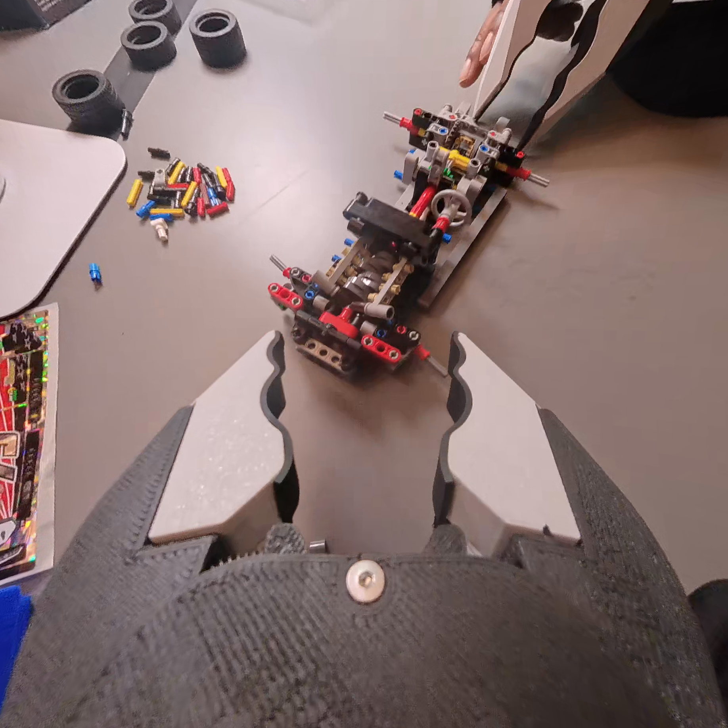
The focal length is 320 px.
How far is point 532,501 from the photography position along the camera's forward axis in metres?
0.066

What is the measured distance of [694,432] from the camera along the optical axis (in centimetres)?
18.2

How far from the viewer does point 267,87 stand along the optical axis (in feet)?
0.940

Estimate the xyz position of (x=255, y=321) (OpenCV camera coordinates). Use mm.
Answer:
(-71, -28, 212)

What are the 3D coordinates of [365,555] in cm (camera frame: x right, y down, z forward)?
(0.1, 9.9, 16.6)

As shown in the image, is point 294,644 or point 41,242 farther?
point 41,242

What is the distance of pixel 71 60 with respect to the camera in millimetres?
302

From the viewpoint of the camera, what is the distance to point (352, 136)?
0.265m

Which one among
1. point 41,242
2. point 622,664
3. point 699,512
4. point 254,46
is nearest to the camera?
point 622,664

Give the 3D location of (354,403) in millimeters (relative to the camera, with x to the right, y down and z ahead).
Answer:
(-6, 23, 193)

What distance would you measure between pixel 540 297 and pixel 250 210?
21.8cm

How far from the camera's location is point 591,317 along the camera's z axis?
20.8cm

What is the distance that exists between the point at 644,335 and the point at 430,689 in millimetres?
243

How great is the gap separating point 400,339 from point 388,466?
0.072 meters

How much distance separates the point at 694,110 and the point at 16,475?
54.8 cm

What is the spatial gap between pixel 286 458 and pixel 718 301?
29.5 centimetres

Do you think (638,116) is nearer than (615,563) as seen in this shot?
No

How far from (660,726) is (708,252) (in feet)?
0.993

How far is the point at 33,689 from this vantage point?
4.3 centimetres

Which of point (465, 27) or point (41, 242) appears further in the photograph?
point (465, 27)

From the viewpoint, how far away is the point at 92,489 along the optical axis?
17.9 centimetres

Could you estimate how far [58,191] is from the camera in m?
0.245

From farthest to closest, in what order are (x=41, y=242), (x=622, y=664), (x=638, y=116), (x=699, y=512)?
1. (x=638, y=116)
2. (x=41, y=242)
3. (x=699, y=512)
4. (x=622, y=664)
